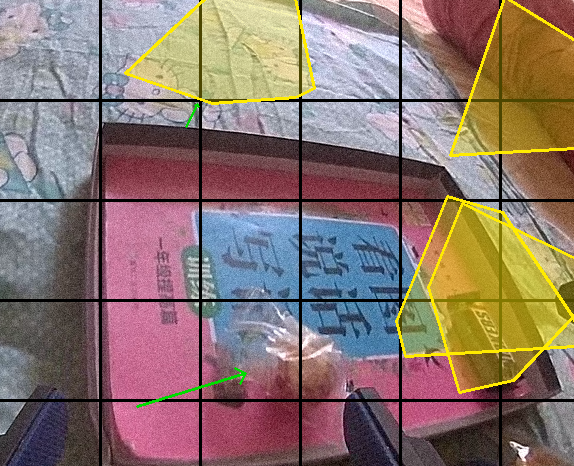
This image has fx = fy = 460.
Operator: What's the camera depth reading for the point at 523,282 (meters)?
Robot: 0.40 m
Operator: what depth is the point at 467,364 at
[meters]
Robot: 0.29 m
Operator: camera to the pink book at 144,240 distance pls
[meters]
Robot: 0.26 m
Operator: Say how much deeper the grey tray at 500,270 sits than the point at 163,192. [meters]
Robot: 0.05 m
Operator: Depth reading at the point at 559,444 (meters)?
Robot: 0.27 m
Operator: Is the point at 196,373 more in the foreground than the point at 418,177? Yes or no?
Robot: Yes
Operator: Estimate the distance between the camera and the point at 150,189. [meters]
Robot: 0.29 m
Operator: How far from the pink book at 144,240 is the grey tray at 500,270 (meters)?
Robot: 0.27 m
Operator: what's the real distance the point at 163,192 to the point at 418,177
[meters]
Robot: 0.23 m
